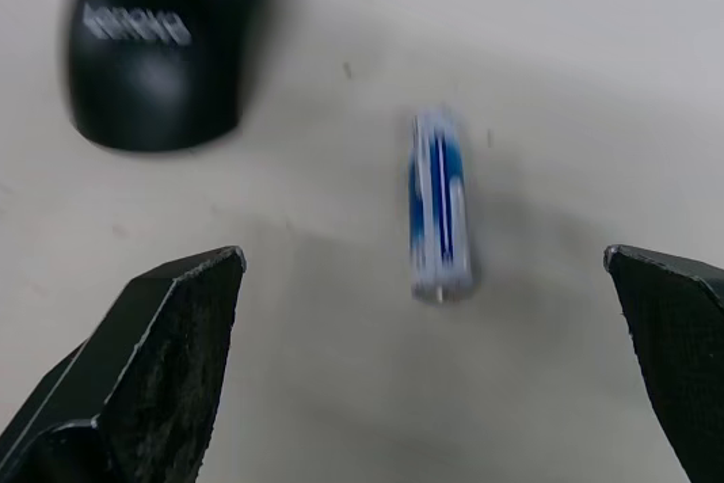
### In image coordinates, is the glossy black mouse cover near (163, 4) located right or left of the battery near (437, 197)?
left

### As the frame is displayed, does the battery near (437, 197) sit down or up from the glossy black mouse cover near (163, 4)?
down

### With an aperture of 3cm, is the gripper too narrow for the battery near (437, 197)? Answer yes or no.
no

